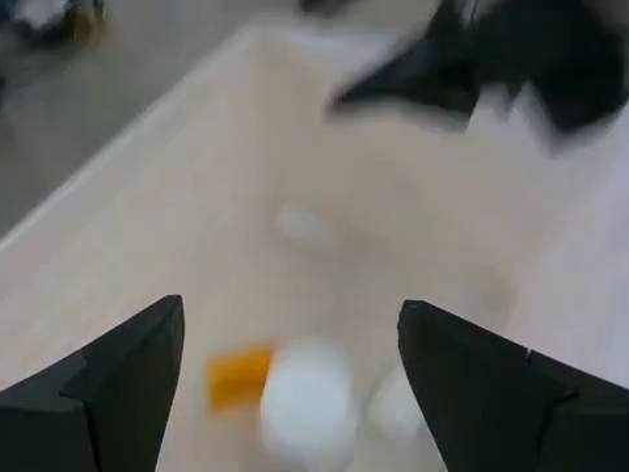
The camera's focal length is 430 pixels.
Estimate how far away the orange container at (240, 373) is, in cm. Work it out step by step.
True span ≈ 4.2 cm
Edge pixels: (236, 353), (246, 404)
Apparent span = √((246 - 236)² + (404 - 353)²) = 52 px
Depth = focal length × true span / apparent span = 430 × 4.2 / 52 = 34.7 cm
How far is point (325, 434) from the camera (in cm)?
22.8
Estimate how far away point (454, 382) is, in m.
0.080
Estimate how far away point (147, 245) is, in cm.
32.3
